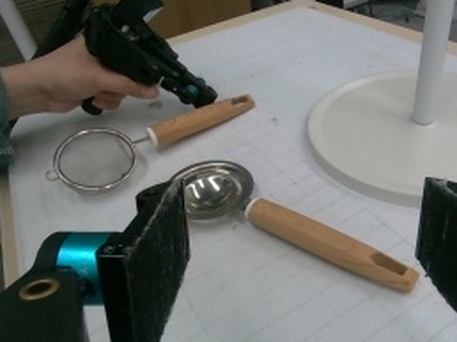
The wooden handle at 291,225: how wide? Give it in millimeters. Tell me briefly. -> A grasp on the wooden handle at 291,225 requires a jaw opening of about 21 mm.
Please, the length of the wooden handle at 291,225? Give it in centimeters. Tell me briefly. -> From one end to the other, the wooden handle at 291,225 is roughly 12 cm.
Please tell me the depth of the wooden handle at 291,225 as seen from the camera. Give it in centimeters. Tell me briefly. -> The wooden handle at 291,225 sits 26 cm from the camera.
